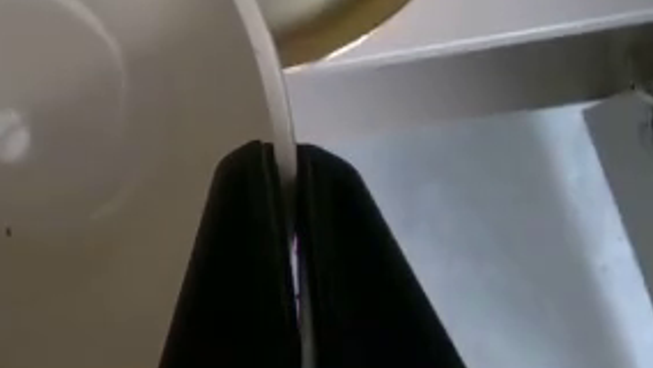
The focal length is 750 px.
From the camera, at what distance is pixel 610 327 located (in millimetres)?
665

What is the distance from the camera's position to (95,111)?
0.573 ft

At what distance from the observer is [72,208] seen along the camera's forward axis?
0.18 meters

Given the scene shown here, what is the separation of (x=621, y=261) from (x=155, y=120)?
1.892ft

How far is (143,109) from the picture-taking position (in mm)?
170

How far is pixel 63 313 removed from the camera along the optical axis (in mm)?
170

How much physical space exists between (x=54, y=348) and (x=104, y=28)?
0.244 feet

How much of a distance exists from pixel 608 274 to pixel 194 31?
1.917 ft

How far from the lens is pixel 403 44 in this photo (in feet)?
0.89

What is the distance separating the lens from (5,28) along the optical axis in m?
0.17

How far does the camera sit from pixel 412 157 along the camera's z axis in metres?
0.67

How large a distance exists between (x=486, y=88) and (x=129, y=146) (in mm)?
408

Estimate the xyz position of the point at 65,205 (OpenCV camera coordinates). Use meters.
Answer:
(-0.065, 0.005, 0.179)

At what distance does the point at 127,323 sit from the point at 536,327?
21.91 inches

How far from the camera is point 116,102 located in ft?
0.57

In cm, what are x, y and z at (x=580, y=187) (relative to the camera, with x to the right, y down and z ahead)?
(21.0, 0.3, 66.4)

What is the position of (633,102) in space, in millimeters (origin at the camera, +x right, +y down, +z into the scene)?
(183, -49, 481)
